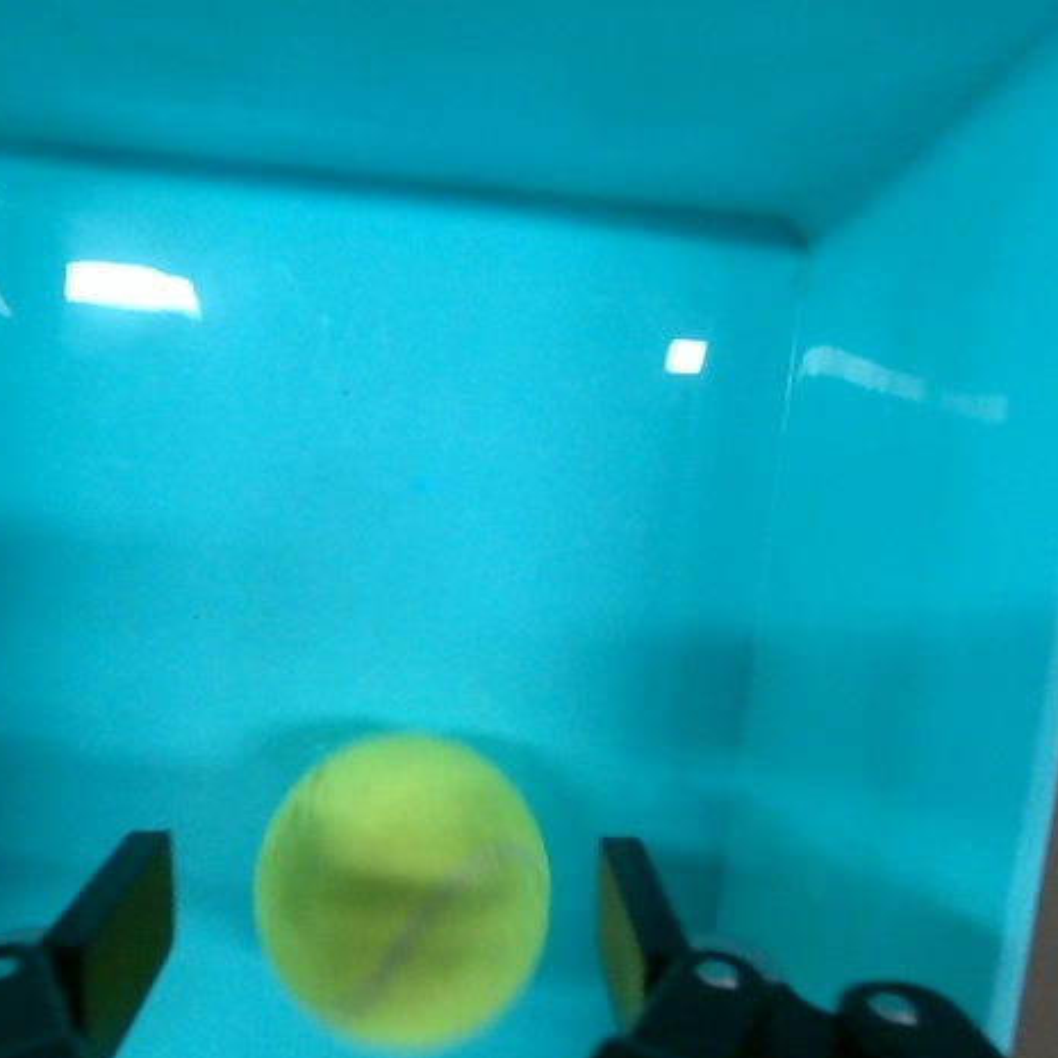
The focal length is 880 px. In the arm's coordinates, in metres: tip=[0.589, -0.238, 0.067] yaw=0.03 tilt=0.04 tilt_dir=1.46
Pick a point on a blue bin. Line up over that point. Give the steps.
Blue bin: at (597, 392)
Going straight down, the gripper lands at: (399, 798)
Error right in the picture ≈ 0.051 m
Error up in the picture ≈ 0.095 m
Picture right, in the arm's axes = (cos(yaw), sin(yaw)) = (cos(0.03), sin(0.03)) = (1.000, 0.030)
Picture up, in the arm's axes = (-sin(yaw), cos(yaw)) = (-0.030, 1.000)
Move = error right × picture right + error up × picture up = 0.051 × (1.000, 0.030) + 0.095 × (-0.030, 1.000) = (0.048, 0.097) m
Goal = tip + move = (0.589, -0.238) + (0.048, 0.097) = (0.637, -0.141) m
Length of the move = √(0.048² + 0.097²) = 0.108 m
Lined up before moving (within 0.02 m)? 0.108 ≥ 0.02, so no
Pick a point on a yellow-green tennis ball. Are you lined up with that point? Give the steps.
Yellow-green tennis ball: at (401, 870)
Going straight down, the gripper lands at: (399, 798)
Error right in the picture ≈ 0.001 m
Error up in the picture ≈ -0.013 m
Picture right, in the arm's axes = (cos(yaw), sin(yaw)) = (cos(0.03), sin(0.03)) = (1.000, 0.030)
Picture up, in the arm's axes = (-sin(yaw), cos(yaw)) = (-0.030, 1.000)
Move = error right × picture right + error up × picture up = 0.001 × (1.000, 0.030) + (-0.013) × (-0.030, 1.000) = (0.001, -0.013) m
Goal = tip + move = (0.589, -0.238) + (0.001, -0.013) = (0.590, -0.251) m
Length of the move = √(0.001² + (-0.013)²) = 0.013 m
Lined up (within 0.02 m)? 0.013 < 0.02, so yes
